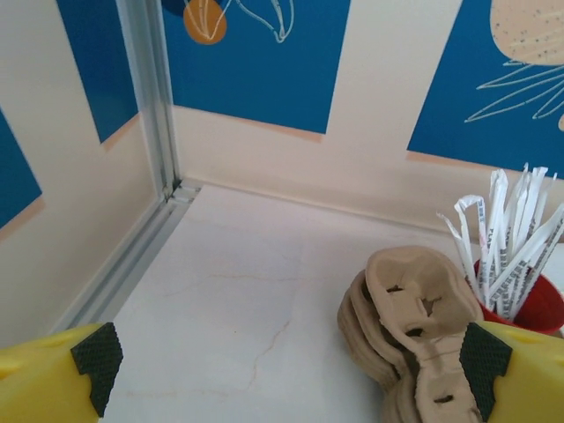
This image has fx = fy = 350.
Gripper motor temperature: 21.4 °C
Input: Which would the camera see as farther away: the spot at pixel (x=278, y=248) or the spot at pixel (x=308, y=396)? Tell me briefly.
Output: Probably the spot at pixel (x=278, y=248).
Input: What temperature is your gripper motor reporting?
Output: My gripper motor is reporting 21.4 °C.
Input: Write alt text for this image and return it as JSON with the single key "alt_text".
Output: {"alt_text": "Yellow gripper fingers over a white tabletop with stacked brown pulp cup carriers and a red container of paper-wrapped sticks"}
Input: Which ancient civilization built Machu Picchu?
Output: Machu Picchu was built by the Inca civilization.
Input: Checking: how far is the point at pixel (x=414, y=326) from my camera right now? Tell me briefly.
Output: Maybe 0.35 m.
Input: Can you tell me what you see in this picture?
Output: I see a white table with stacked brown pulp cup carriers and a red container of paper-wrapped sticks, in front of light walls with blue decorative panels, with my yellow gripper fingers at the bottom corners.
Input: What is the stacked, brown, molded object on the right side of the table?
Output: Pulp cup carriers
